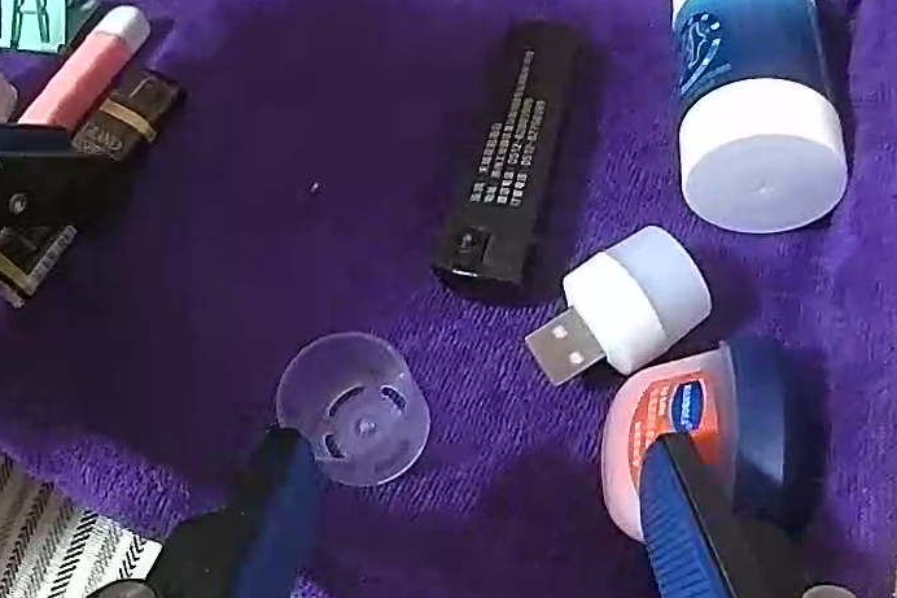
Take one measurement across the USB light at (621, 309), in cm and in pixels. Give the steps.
True size ≈ 3.6 cm
Edges: (541, 367), (692, 259)
Size in pixels = √((692 - 541)² + (367 - 259)²) = 186 px
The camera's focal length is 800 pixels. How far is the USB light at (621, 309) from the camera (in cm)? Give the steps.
Distance = focal length × true size / size in pixels = 800 × 3.6 / 186 = 15.5 cm
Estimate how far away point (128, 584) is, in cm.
7.7
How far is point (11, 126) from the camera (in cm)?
19.8
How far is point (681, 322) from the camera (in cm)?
14.7
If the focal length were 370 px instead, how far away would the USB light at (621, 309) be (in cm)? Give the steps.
Distance = focal length × true size / size in pixels = 370 × 3.6 / 186 = 7.2 cm
